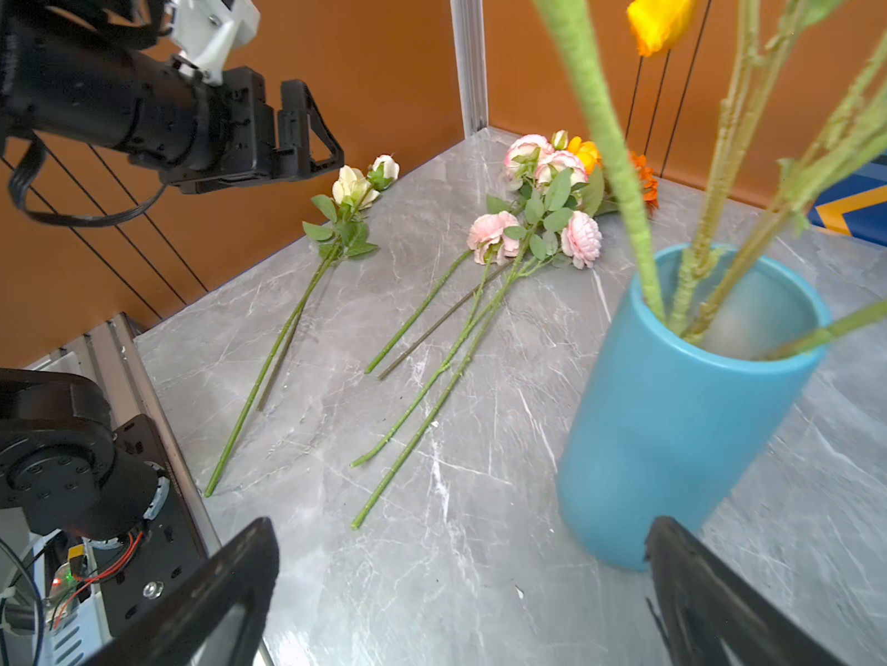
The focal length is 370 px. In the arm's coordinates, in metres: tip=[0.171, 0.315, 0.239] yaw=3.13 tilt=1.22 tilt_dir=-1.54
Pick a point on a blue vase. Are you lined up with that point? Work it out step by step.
Blue vase: pixel (680, 412)
Where the gripper would land if it went straight down: (503, 636)
Gap right in the image ≈ 0.085 m
Gap up in the image ≈ 0.049 m
Image right, in the arm's axes = (cos(yaw), sin(yaw)) = (cos(3.13), sin(3.13)) = (-1.000, 0.012)
Image up, in the arm's axes = (-sin(yaw), cos(yaw)) = (-0.012, -1.000)
Move = gap right × image right + gap up × image up = 0.085 × (-1.000, 0.012) + 0.049 × (-0.012, -1.000) = (-0.086, -0.048) m
Goal = tip + move = (0.171, 0.315) + (-0.086, -0.048) = (0.085, 0.267) m
Length of the move = √((-0.086)² + (-0.048)²) = 0.098 m
Lined up (within 0.02 m)? 0.098 ≥ 0.02, so no
